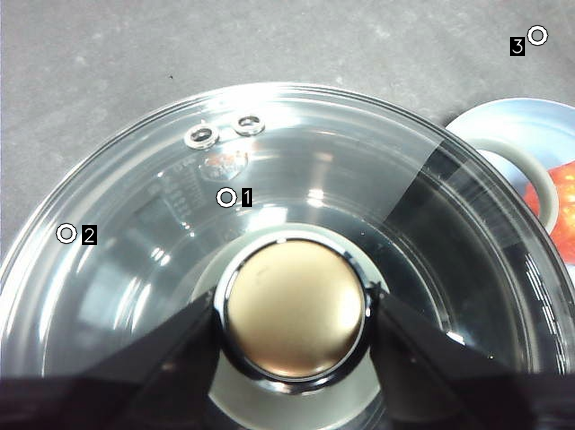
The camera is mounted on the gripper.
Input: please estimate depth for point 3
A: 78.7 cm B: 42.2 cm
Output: B
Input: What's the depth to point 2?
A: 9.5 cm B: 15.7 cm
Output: B
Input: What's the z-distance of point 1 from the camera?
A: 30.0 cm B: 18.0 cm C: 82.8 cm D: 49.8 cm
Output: B
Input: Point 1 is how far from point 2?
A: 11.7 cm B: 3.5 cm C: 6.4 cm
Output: C
